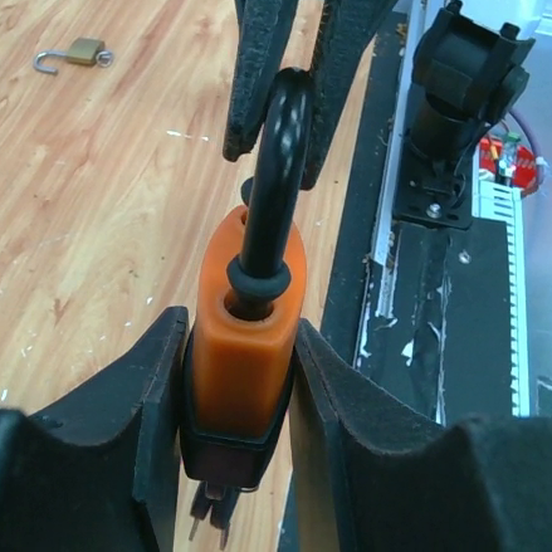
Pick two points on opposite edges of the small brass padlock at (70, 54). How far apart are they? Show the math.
Physical size ≈ 8.2 cm
Edge pixels: (35, 59), (108, 50)
Size in the image = sqrt((108 - 35)^2 + (59 - 50)^2) = 74 px
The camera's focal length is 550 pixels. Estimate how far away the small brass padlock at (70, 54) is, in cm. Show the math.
Distance from the camera = focal length * physical size / size in the image = 550 * 8.2 / 74 = 60.9 cm
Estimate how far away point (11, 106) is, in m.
0.56
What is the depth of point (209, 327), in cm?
9.7
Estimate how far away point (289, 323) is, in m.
0.10
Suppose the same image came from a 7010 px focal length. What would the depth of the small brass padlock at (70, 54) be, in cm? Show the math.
Distance from the camera = focal length * physical size / size in the image = 7010 * 8.2 / 74 = 776.8 cm
